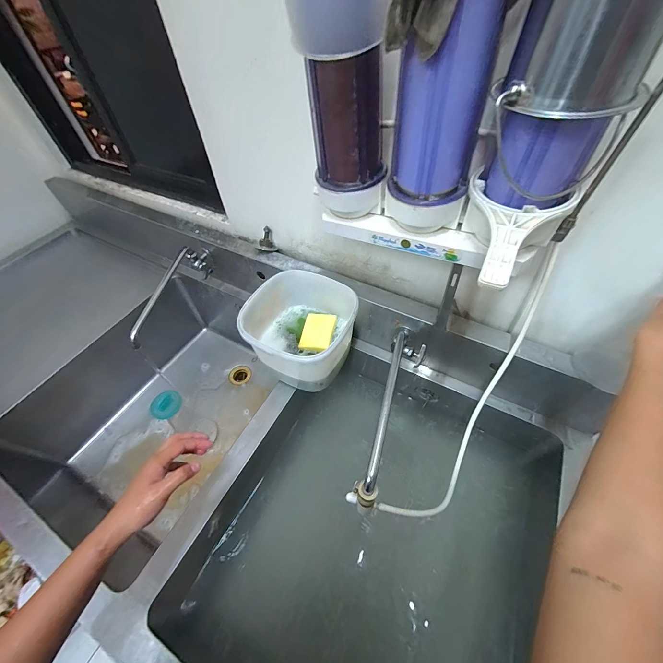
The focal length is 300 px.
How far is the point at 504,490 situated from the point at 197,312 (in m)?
1.056

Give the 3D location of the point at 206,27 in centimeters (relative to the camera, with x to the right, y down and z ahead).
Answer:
(-23.7, -57.8, 56.3)

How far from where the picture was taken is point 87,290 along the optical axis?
3.183 ft

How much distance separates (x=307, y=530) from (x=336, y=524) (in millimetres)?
62

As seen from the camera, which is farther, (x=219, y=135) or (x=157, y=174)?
(x=157, y=174)

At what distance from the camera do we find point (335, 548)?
60.0cm

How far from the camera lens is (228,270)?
856 mm

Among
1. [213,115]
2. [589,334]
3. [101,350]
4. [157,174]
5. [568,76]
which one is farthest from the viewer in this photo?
[157,174]

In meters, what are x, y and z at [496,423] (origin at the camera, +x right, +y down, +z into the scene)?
(0.382, 0.214, 0.687)

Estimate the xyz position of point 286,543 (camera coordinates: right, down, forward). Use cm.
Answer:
(-9.4, 44.0, 61.3)

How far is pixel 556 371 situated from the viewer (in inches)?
21.26

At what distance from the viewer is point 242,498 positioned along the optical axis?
0.636 metres

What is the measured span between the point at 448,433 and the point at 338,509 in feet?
1.034

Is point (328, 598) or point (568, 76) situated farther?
point (328, 598)

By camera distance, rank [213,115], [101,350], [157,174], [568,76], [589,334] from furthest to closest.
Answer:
[157,174]
[101,350]
[213,115]
[589,334]
[568,76]

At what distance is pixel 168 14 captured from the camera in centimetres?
51.5

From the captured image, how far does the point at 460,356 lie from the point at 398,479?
0.305 meters

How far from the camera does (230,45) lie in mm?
606

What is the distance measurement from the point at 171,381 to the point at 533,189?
1087mm

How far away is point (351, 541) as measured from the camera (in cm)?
60.4

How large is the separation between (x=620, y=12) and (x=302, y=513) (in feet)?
2.692

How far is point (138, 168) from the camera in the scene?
898 mm

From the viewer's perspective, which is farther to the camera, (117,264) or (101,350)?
(117,264)
